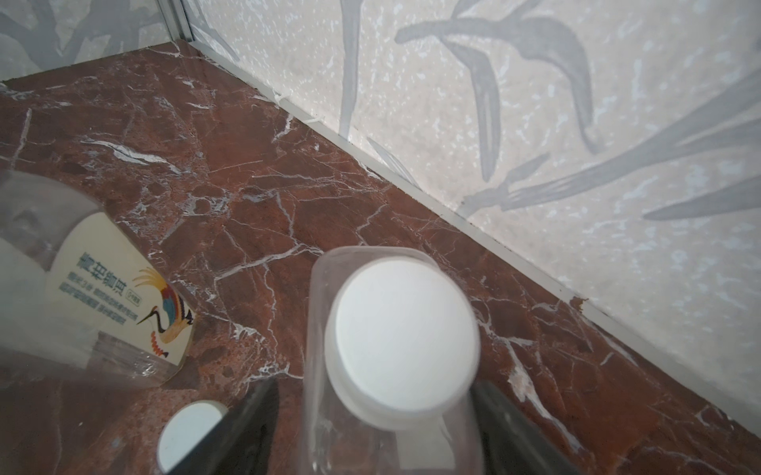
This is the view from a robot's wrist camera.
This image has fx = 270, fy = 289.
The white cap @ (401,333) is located 4cm from the end effector's fingertips.
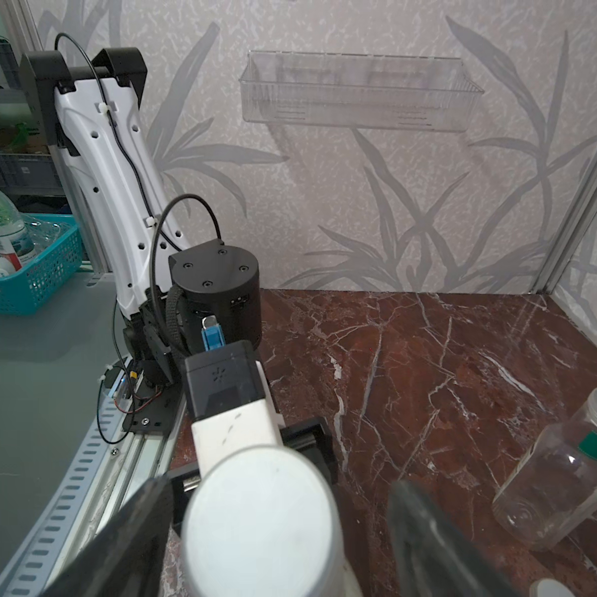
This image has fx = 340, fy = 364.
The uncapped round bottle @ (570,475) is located 35cm from the end effector's fingertips.
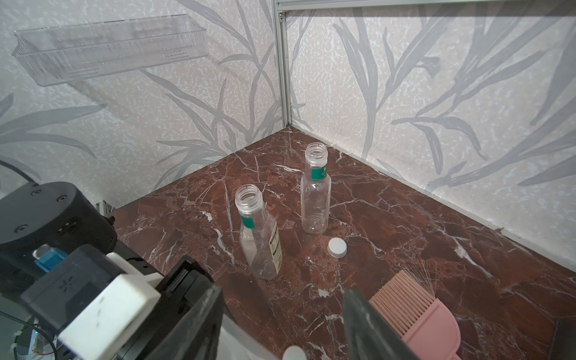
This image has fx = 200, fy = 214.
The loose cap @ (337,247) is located 37cm from the end effector's fingertips.
